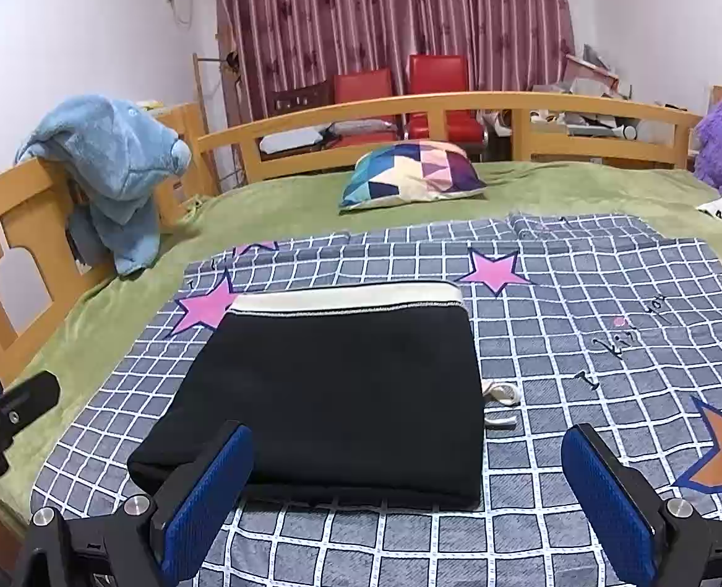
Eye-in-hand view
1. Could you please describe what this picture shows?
A folded black fabric item with a cream band lies on a grey checked cover on a bed, with a blue plush toy, a patterned cushion and red chairs further back, and gripper jaws in the foreground.
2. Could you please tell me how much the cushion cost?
I'm sorry, but I can't tell its price from the photo.
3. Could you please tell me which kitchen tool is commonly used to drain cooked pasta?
A colander.
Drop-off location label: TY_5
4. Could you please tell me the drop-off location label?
The drop-off location label is TY_5.
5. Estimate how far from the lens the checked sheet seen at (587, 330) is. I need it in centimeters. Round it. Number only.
42
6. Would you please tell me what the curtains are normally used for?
Curtains are normally used to cover a window for privacy and to block light.
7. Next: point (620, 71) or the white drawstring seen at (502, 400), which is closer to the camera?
white drawstring seen at (502, 400)
